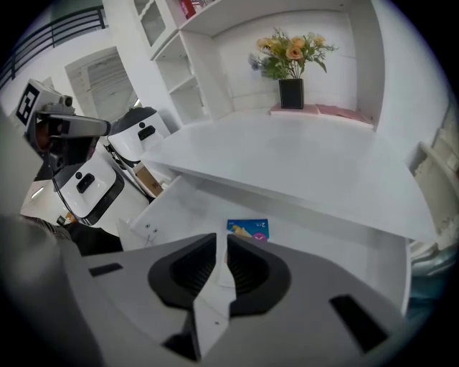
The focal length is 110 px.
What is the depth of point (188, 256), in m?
0.07
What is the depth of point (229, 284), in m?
0.16
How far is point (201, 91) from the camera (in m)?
0.42
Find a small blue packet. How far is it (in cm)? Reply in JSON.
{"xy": [248, 229], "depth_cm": 21.2}
